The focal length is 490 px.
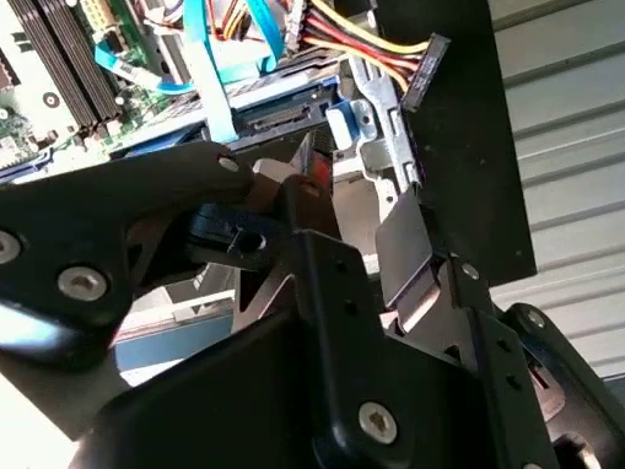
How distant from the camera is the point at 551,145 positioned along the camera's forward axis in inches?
13.60

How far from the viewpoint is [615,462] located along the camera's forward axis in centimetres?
8.8

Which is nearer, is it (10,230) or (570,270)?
(10,230)

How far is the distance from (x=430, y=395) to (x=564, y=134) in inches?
12.61

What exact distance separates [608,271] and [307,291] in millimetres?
394

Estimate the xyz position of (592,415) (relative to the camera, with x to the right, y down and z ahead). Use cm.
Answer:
(5.6, 3.6, 9.6)

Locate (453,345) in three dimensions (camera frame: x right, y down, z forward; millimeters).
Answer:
(29, 23, 99)

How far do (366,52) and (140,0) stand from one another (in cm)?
22.2

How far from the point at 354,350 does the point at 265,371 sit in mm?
14

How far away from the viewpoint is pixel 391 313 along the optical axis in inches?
5.20

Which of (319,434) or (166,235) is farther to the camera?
(166,235)

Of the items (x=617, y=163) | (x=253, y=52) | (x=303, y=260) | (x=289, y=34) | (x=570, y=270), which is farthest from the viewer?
(x=570, y=270)

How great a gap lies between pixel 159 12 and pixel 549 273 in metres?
0.353

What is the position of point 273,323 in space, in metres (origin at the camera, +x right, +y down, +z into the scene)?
(-0.006, 0.015, 0.081)

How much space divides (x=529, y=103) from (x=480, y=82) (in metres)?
0.199

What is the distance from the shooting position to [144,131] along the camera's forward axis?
211 mm

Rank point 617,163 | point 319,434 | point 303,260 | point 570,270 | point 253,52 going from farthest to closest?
point 570,270
point 617,163
point 253,52
point 303,260
point 319,434

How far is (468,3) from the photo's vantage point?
15.1cm

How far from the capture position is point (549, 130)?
0.340 metres

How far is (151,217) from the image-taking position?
0.284 feet

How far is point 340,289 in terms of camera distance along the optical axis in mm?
86

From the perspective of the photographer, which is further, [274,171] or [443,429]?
[274,171]

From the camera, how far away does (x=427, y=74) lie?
0.147m
